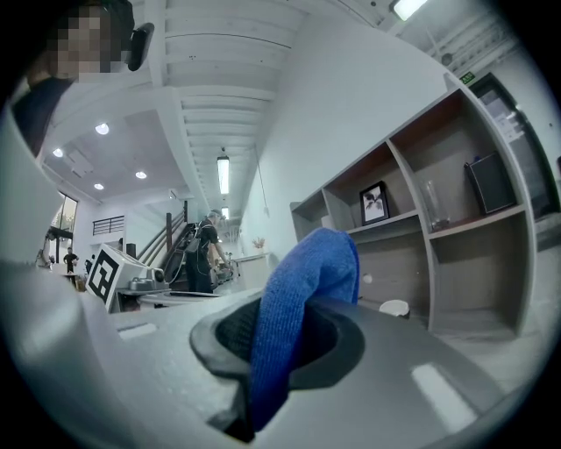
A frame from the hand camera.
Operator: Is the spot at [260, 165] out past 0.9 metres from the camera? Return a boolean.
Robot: true
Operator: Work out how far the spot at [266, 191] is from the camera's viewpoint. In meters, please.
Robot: 1.80
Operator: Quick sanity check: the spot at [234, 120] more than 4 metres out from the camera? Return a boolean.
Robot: false
